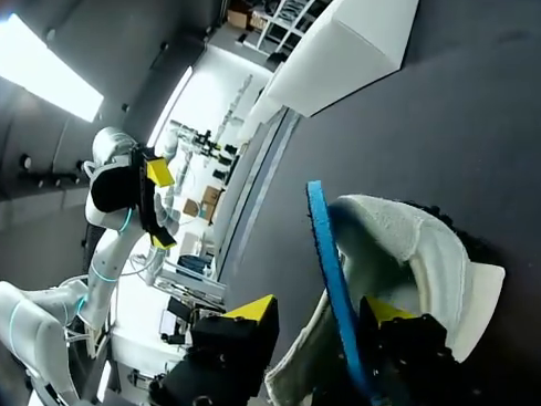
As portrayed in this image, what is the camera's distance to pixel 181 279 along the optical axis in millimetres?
1832

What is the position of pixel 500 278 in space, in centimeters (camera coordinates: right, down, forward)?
(14.5, 4.9, 8.8)

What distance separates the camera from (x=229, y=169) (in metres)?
3.760

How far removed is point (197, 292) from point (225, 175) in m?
2.423

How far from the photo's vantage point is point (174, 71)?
398.6cm

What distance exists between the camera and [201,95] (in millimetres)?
4363

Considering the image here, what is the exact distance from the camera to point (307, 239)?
1.232 feet

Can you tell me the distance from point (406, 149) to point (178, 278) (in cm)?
197.6

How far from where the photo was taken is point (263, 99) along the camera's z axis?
1.317 metres

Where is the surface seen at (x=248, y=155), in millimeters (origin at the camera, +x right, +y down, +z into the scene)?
(-185, -378, 1838)

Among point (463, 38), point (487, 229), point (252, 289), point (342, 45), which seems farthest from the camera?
point (252, 289)

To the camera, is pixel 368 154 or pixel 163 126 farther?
pixel 163 126

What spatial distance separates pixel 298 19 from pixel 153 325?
6596mm

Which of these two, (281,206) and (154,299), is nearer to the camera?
(281,206)

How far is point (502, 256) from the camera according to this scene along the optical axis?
0.093m

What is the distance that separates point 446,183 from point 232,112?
4.009 metres

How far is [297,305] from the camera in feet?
1.068
